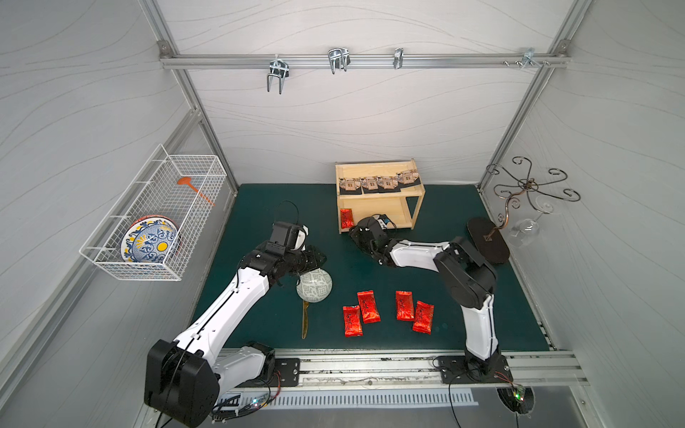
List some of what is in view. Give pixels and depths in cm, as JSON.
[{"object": "copper glass holder stand", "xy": [489, 238], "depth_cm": 102.5}]
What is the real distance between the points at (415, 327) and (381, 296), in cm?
14.1
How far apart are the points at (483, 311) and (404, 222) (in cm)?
55.6
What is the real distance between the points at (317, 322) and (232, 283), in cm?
40.8
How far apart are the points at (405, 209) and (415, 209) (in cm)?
12.6
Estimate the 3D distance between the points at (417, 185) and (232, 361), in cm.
73.7
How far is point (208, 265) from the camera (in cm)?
102.5
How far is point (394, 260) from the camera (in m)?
0.724
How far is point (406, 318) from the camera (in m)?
0.839
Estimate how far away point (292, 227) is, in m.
0.639
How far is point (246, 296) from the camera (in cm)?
49.7
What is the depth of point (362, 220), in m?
0.812
